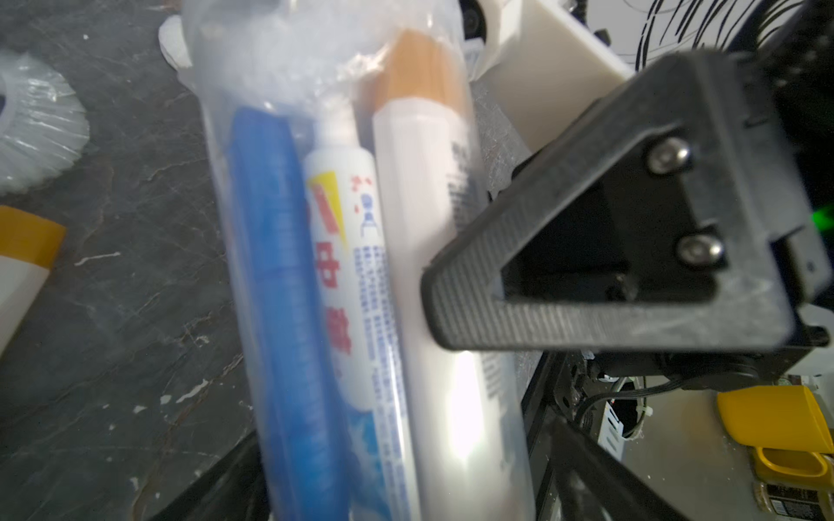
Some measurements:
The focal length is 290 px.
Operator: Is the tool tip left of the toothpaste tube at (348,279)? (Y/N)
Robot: N
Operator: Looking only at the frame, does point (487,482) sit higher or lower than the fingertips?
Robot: In the frame, point (487,482) appears lower than the fingertips.
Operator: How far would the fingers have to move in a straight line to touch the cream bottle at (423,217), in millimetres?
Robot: Close to 68 mm.
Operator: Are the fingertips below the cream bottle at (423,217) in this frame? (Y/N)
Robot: Y.
